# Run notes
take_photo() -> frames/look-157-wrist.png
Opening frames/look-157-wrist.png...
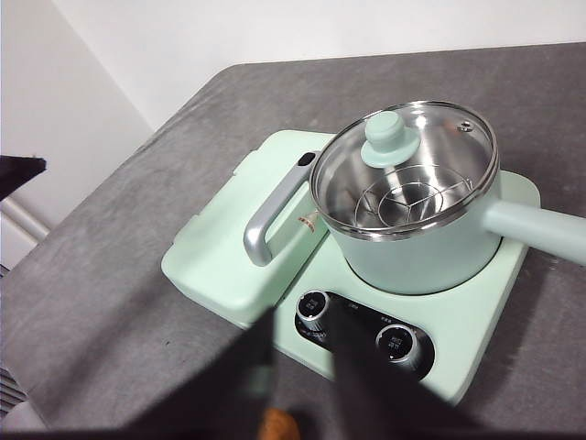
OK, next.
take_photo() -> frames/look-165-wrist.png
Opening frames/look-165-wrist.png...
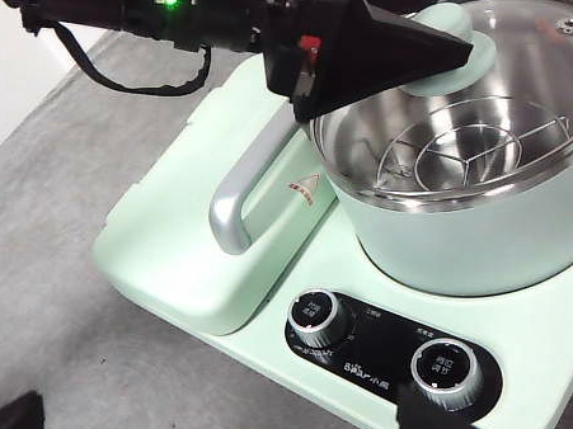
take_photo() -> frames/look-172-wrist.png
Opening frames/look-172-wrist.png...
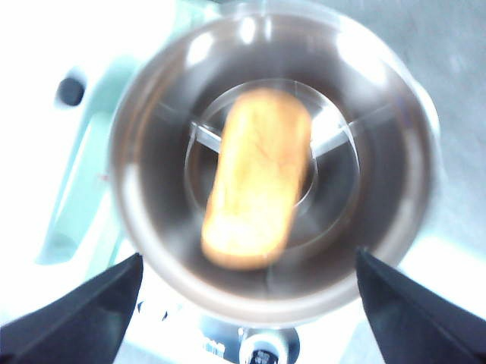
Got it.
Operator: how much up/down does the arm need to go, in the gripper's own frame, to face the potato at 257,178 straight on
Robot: Up 0.5 inches
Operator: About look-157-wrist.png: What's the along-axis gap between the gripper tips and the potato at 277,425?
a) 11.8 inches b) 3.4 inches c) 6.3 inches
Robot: c
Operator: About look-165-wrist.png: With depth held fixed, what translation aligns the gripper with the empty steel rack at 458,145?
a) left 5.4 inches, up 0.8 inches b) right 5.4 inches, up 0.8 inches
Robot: b
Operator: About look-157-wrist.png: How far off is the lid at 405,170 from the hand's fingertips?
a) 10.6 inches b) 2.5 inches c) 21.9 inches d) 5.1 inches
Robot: a
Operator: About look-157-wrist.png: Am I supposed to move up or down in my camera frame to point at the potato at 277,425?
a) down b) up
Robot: a
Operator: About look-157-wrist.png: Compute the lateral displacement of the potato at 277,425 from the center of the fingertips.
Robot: Left 0.8 inches
